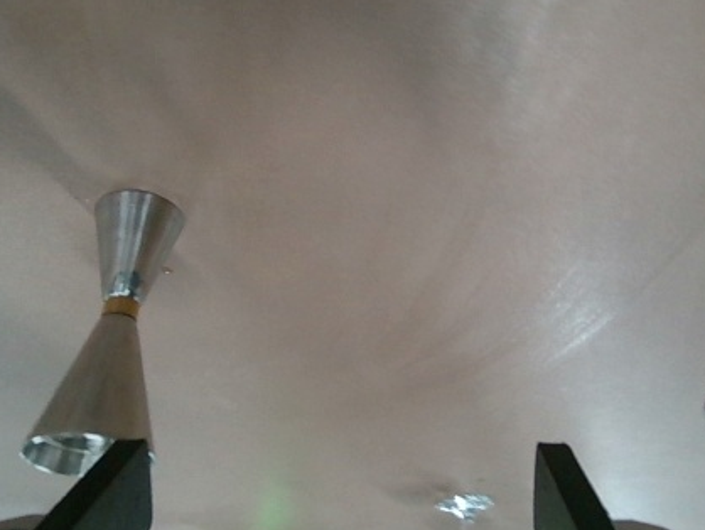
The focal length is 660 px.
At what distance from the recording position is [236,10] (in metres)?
0.219

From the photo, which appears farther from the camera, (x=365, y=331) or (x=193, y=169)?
(x=365, y=331)

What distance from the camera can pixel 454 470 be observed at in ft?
2.188

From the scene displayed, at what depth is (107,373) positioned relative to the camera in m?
0.259

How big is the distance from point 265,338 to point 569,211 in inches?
7.98

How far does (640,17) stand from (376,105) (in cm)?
10.1

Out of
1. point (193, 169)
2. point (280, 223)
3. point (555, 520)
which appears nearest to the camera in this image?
point (555, 520)

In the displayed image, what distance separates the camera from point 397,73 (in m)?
0.243

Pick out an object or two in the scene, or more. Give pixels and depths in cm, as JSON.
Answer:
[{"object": "jigger", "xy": [105, 360], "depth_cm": 26.3}]

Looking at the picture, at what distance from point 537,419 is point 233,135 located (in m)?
0.398

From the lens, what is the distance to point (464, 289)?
37.5 centimetres

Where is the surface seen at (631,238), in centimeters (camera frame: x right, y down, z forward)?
(14.7, -1.4, 33.7)

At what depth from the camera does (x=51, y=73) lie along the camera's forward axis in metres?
0.239

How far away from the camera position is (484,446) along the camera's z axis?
1.999 ft

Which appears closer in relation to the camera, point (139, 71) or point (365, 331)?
point (139, 71)

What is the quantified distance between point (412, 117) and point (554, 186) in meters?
0.084

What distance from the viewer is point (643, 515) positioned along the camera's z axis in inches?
34.95

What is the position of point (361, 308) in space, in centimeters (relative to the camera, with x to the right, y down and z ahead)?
(0.6, 2.5, 38.8)
